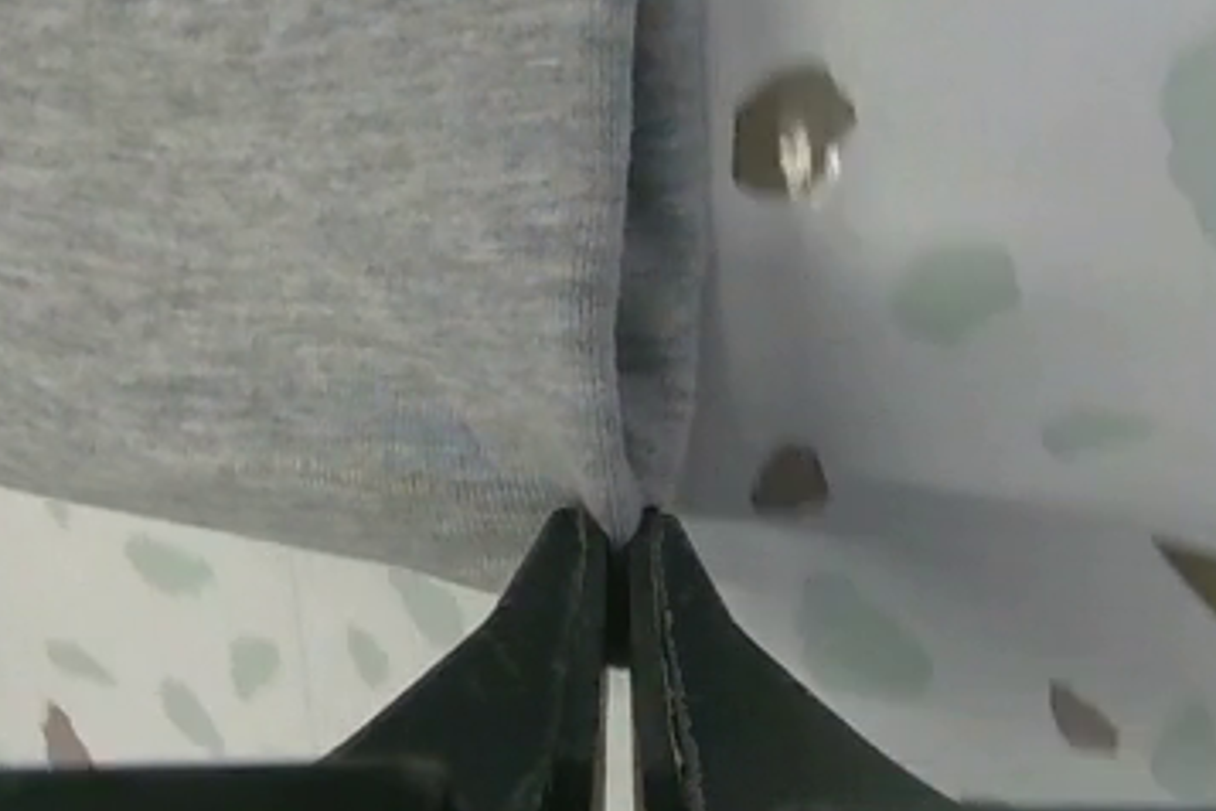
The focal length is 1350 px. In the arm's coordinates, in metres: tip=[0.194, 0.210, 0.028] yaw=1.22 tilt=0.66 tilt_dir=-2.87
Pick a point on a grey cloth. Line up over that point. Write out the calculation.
Grey cloth: pixel (86, 73)
Going straight down, the gripper lands at: (678, 490)
Error right in the picture ≈ -0.077 m
Error up in the picture ≈ 0.047 m
Picture right, in the arm's axes = (cos(yaw), sin(yaw)) = (cos(1.22), sin(1.22)) = (0.344, 0.939)
Picture up, in the arm's axes = (-sin(yaw), cos(yaw)) = (-0.939, 0.344)
Move = error right * picture right + error up * picture up = -0.077 * (0.344, 0.939) + 0.047 * (-0.939, 0.344) = (-0.071, -0.056) m
New position = tip + move = (0.194, 0.210) + (-0.071, -0.056) = (0.123, 0.154) m
Distance to move = sqrt((-0.071)^2 + (-0.056)^2) = 0.090 m
Lined up before moving (within 0.02 m)? 0.090 >= 0.02, so no
